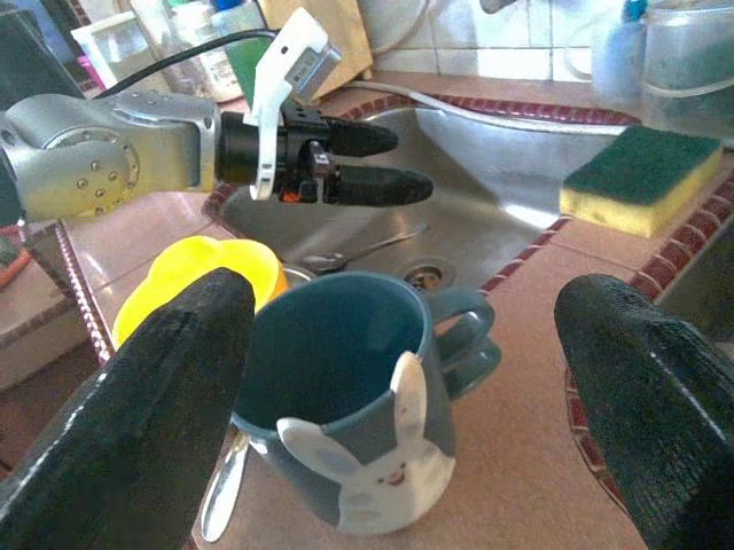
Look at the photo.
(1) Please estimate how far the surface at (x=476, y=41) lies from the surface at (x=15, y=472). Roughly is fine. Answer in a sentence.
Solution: I'd say 0.68 metres.
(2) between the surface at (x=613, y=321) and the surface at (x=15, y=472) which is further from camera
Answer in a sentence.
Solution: It would be the surface at (x=613, y=321).
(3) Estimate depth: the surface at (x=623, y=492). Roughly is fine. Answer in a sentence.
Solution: It's 0.08 metres away.
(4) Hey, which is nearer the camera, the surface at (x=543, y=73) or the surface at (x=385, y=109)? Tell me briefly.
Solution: The surface at (x=543, y=73), by the look of it.
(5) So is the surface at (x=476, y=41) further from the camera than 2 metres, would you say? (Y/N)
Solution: N.
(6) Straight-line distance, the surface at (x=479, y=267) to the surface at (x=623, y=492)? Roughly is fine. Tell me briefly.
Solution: Roughly 0.51 metres.
